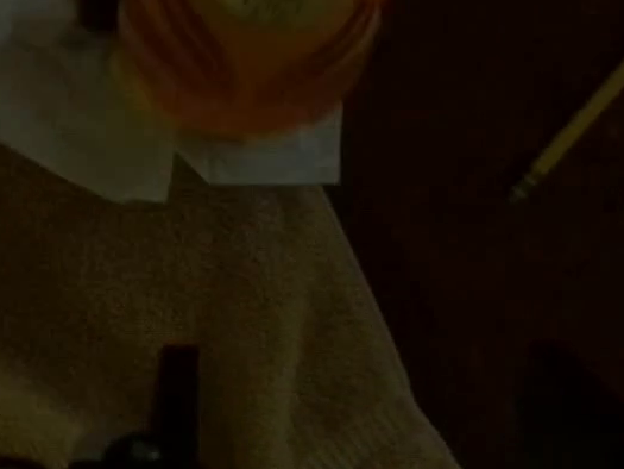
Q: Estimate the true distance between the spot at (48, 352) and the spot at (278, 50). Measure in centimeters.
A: Looks like 15.4 cm.
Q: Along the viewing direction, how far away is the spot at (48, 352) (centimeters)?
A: Maybe 32.5 cm.
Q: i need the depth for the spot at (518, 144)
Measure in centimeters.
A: Somewhere near 36.0 cm.
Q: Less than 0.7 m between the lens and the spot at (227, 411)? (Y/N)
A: Y.
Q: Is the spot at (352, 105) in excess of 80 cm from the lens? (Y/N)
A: N.
